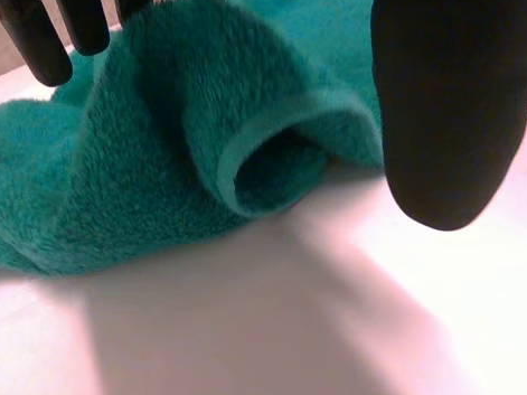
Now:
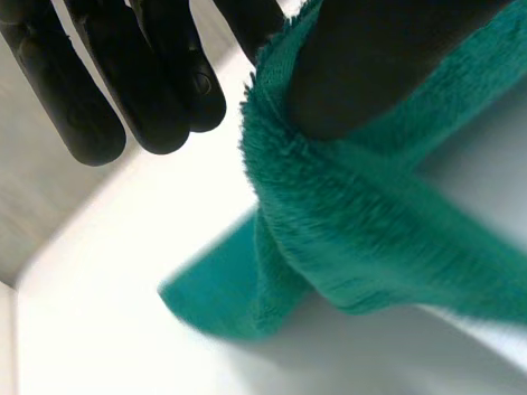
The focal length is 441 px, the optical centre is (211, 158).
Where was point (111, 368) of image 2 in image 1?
out of view
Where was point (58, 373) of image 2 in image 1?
out of view
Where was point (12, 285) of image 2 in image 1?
out of view
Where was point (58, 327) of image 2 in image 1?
out of view
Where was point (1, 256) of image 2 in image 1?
out of view
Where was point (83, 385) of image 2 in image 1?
out of view
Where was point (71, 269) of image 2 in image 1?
out of view
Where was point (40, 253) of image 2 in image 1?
out of view
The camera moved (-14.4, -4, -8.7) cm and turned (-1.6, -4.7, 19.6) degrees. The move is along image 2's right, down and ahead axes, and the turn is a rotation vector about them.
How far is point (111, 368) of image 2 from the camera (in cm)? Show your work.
In image 1: out of view, so can't triangulate
Depth ~ 43.2 cm
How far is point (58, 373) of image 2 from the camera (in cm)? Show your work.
In image 1: out of view, so can't triangulate
Depth ~ 48.4 cm
